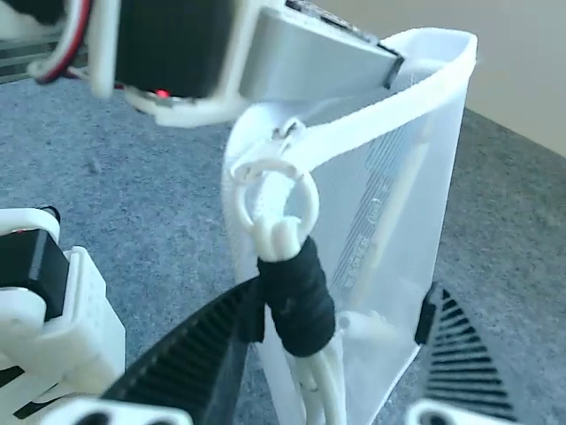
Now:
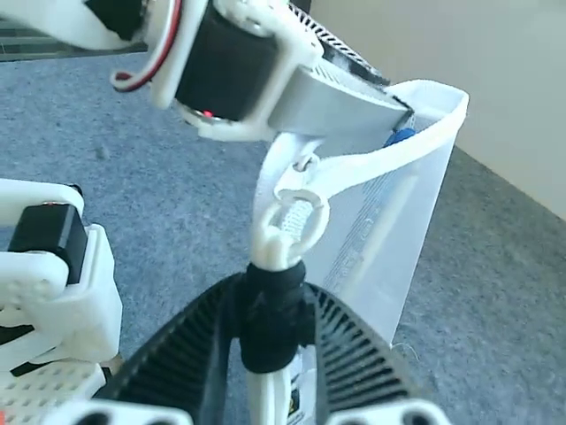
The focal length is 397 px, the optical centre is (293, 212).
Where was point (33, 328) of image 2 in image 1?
[22, 371]
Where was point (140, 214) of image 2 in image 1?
[139, 226]
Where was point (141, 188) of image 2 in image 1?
[138, 198]
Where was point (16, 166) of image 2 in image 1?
[9, 193]
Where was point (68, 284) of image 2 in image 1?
[49, 319]
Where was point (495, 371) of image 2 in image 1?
[543, 352]
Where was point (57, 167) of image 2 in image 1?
[51, 188]
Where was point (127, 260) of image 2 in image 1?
[130, 277]
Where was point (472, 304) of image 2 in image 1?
[507, 279]
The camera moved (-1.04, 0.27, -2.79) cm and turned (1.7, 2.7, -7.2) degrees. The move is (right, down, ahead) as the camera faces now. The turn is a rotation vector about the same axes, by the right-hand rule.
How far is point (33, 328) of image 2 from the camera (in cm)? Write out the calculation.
Match in image 1: (22, 371)
Lens distortion: small
Without the rotation = (22, 371) rotated by (-1.7, -2.7, 7.2) degrees = (-29, 352)
Shift in x = -29 - 33 = -62 px
Pixels from centre = -29 - 293 = -322 px
Depth = (focal length · move right - pixels from centre · move ahead) / shift = (397 · (-1.04) - (-322) · (-2.79)) / (-62) = (-412.88 - 898.38) / (-62) = -1311.26 / (-62) = 21.1 cm
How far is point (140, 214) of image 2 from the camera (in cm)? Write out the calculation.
Match in image 1: (139, 226)
Lens distortion: small
Without the rotation = (139, 226) rotated by (-1.7, -2.7, 7.2) degrees = (116, 217)
Shift in x = 116 - 140 = -24 px
Pixels from centre = 116 - 293 = -177 px
Depth = (focal length · move right - pixels from centre · move ahead) / shift = (397 · (-1.04) - (-177) · (-2.79)) / (-24) = (-412.88 - 493.83) / (-24) = -906.71 / (-24) = 37.8 cm
